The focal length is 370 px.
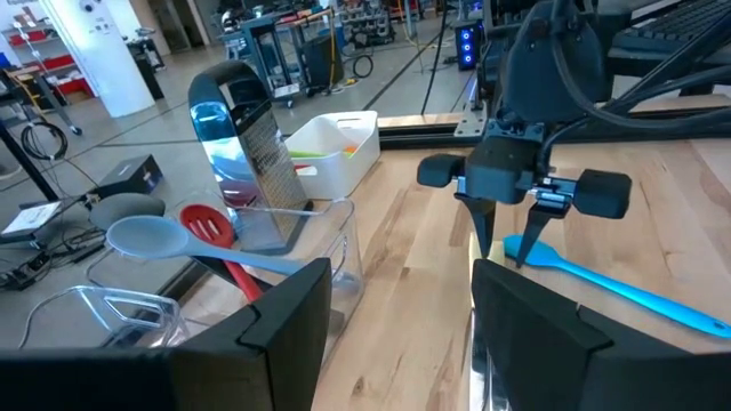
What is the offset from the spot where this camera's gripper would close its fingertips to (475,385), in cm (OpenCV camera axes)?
(7.7, 12.5, 19.0)

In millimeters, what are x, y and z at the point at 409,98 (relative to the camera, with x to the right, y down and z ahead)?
(385, -1044, 3504)

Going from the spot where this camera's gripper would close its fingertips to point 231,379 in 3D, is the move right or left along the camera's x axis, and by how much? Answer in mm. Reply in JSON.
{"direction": "left", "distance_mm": 28}

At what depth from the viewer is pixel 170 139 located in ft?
12.801

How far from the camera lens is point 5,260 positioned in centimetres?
240.7

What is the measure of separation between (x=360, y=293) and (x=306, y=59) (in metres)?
4.236

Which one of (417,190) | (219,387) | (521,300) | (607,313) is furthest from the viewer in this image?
(417,190)

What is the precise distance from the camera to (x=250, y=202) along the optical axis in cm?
47.9

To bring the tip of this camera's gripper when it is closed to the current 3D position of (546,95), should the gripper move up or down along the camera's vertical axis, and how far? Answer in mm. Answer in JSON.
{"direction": "up", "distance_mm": 94}

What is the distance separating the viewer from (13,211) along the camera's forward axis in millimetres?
2960

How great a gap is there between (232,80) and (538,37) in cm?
36.1

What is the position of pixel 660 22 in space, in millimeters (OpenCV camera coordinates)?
(586, -375, 734)

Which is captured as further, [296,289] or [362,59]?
[362,59]

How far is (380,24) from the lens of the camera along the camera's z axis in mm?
4974

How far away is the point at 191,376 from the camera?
3.9cm

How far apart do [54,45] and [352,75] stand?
381.3cm

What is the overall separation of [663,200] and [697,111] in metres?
0.248

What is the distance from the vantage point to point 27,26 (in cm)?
437.1

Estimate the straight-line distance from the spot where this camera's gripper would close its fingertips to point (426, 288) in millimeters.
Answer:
305

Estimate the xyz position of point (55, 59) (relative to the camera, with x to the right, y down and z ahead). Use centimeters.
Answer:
(-402.0, -191.1, 469.3)

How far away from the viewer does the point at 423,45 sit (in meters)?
4.770

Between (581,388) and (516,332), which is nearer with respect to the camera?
(581,388)

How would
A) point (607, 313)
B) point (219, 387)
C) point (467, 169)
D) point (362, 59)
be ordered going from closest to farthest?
1. point (219, 387)
2. point (467, 169)
3. point (607, 313)
4. point (362, 59)

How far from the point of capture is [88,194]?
2881mm

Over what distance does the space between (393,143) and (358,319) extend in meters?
0.421

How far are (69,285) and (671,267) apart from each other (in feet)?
8.846

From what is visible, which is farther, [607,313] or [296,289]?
[607,313]
